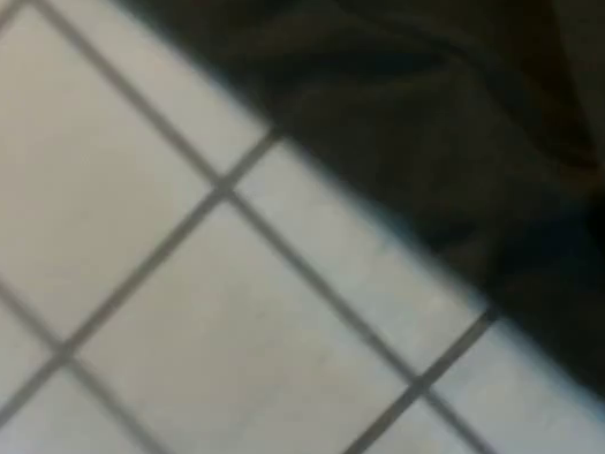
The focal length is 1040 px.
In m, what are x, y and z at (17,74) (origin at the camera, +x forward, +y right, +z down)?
(0.198, -0.052, -0.028)

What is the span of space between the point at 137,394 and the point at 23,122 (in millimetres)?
54

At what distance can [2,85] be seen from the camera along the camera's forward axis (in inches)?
7.82

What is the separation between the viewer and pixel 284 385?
18.7cm

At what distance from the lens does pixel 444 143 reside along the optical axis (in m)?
0.185

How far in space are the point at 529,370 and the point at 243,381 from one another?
0.167ft

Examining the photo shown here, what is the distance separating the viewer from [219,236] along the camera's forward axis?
0.190 m

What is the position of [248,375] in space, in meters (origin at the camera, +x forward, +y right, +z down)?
(0.188, -0.010, 0.027)

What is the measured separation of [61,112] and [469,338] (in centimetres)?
8.5

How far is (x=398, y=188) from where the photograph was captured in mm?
185

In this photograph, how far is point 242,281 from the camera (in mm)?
189

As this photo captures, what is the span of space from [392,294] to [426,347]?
0.011 metres

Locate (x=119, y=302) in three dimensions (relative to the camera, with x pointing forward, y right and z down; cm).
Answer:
(19.2, -3.3, 1.4)

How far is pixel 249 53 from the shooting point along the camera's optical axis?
0.190 meters

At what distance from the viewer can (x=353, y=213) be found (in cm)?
18.6

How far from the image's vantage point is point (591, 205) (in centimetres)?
17.8

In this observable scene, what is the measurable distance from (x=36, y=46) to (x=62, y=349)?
5.6 cm

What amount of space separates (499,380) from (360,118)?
0.053 m
